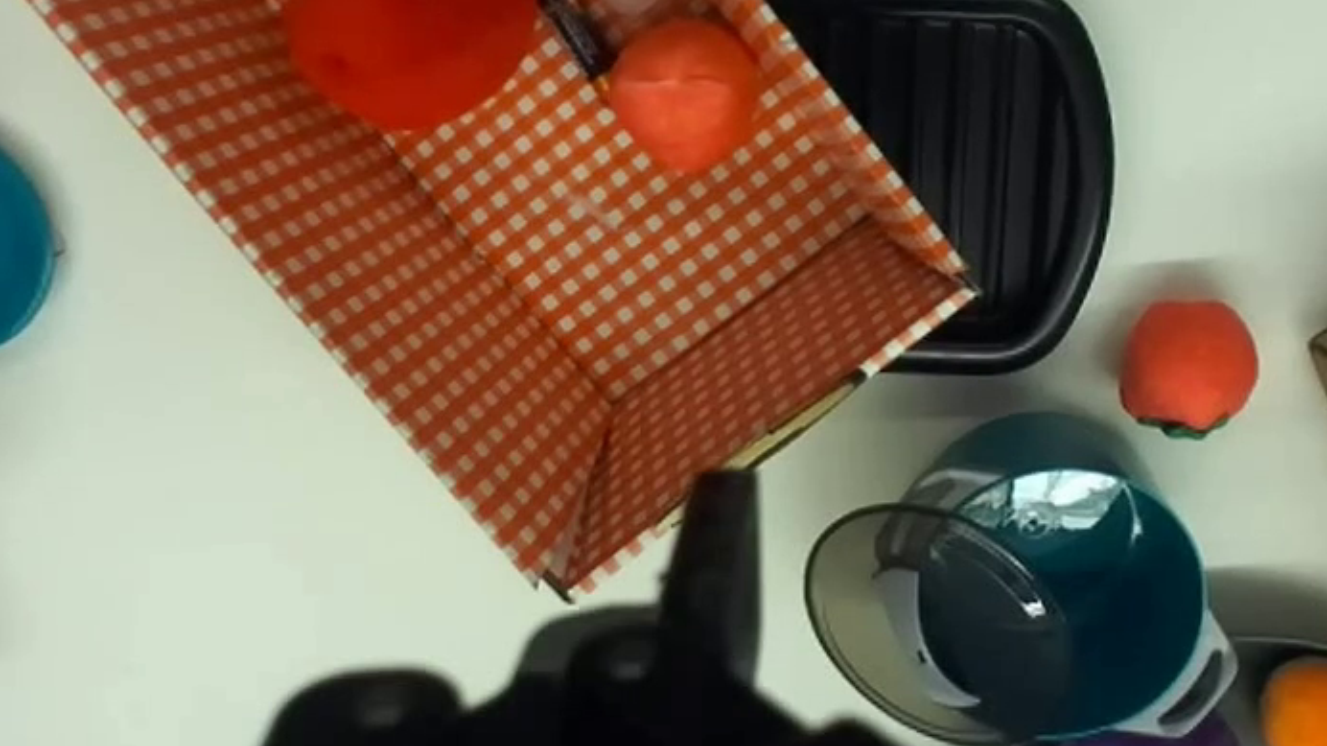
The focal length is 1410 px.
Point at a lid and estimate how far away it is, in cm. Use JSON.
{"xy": [936, 620], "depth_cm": 54.0}
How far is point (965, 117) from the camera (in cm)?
55.2
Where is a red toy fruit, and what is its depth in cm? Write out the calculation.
Position in the image: (1186, 363)
Edges: (1118, 368), (1258, 368)
Size in the image = 1258 - 1118 = 140 px
Actual size ≈ 5.4 cm
Distance from the camera = focal length · actual size / size in the image = 1410 · 5.4 / 140 = 54.4 cm
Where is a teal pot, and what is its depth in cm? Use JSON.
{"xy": [1141, 593], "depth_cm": 57.8}
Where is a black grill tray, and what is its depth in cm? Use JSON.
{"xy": [1038, 163], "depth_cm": 55.6}
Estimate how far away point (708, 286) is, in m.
0.538
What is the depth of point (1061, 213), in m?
0.554
